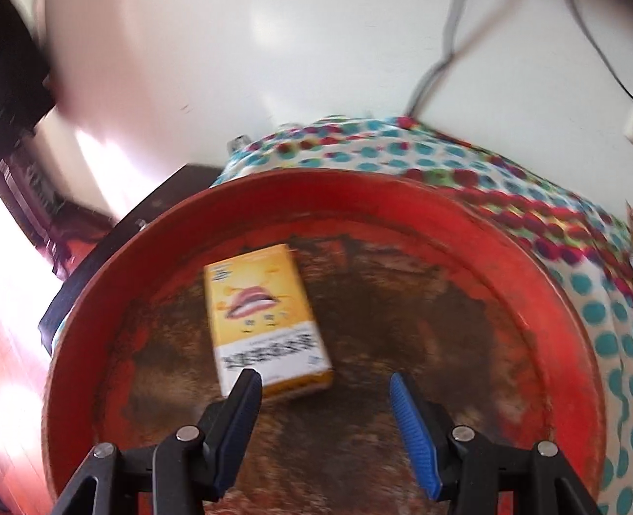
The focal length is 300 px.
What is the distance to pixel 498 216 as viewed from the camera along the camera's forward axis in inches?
9.77

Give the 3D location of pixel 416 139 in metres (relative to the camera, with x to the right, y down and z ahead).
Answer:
(0.123, -0.150, 0.341)

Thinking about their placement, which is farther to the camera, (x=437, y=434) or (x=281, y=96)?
(x=281, y=96)

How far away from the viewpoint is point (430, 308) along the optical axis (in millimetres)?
183

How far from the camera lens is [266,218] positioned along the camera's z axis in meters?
0.240

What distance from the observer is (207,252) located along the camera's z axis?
22.3 cm

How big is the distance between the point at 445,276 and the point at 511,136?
0.261 m

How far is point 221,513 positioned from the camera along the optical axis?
10.3cm

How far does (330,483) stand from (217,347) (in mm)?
89

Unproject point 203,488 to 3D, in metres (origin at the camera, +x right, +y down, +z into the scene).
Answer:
(-0.028, 0.054, 0.052)

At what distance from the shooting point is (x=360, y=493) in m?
0.111

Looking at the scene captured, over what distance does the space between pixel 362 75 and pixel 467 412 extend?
0.403m

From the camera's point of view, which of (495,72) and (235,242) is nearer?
(235,242)

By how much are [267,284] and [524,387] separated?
16.9cm

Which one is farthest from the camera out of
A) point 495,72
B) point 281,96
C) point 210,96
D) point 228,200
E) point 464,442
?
point 210,96

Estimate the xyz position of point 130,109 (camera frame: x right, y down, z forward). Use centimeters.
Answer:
(-47.7, -40.0, 60.1)

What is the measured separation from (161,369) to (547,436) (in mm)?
243

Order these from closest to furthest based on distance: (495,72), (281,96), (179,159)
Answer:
(495,72) < (281,96) < (179,159)

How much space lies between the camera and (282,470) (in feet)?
0.396

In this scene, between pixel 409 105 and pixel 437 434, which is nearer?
pixel 437 434

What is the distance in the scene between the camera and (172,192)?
55.8 centimetres

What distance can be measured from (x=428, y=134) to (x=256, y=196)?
254mm

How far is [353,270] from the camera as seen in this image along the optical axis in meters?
0.206
